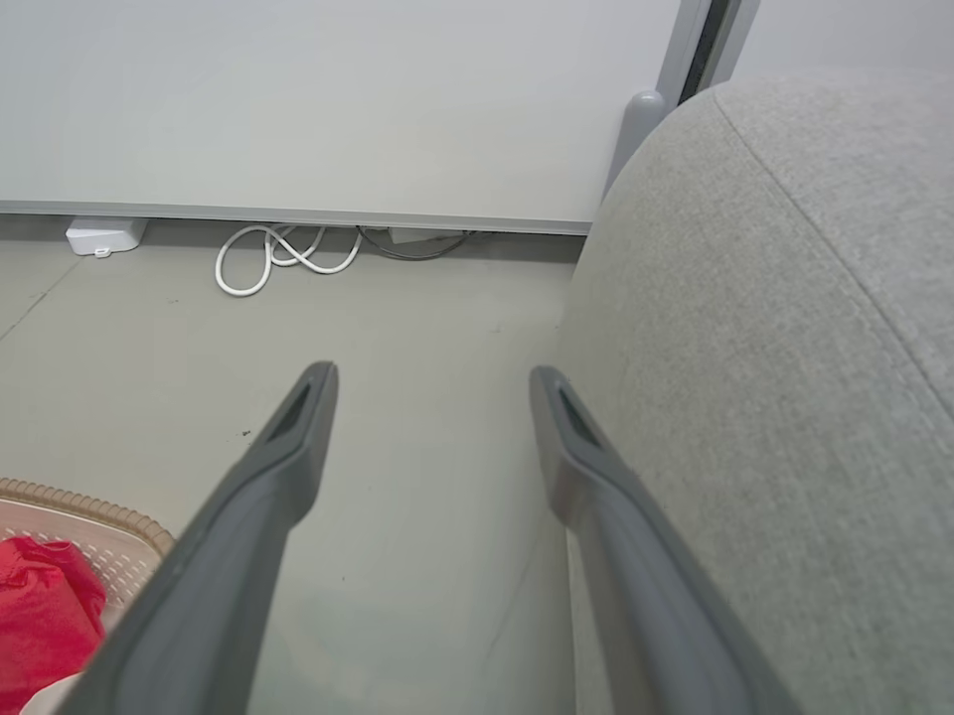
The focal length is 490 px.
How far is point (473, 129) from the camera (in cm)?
55.3
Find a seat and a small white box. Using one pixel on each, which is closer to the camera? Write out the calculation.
Seat: at (849, 348), depth: about 13.0 cm
Small white box: at (102, 237), depth: about 69.3 cm
Depths: 13.0 < 69.3
Closer: seat
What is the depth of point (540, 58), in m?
0.495
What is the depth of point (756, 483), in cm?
13.6
